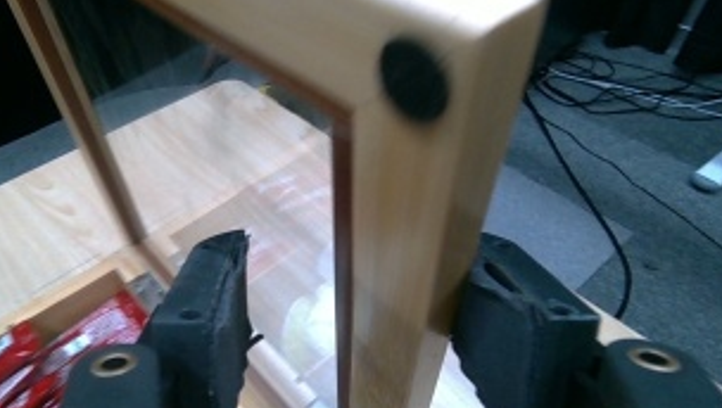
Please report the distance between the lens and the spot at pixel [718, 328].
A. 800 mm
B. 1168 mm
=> B
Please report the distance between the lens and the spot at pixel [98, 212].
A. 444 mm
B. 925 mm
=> A
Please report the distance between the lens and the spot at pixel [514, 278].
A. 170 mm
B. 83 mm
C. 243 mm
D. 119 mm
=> B
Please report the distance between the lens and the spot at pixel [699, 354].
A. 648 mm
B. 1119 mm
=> B
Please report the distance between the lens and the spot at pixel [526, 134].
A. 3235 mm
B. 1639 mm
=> B
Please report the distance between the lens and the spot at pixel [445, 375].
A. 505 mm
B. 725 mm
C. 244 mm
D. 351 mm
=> D
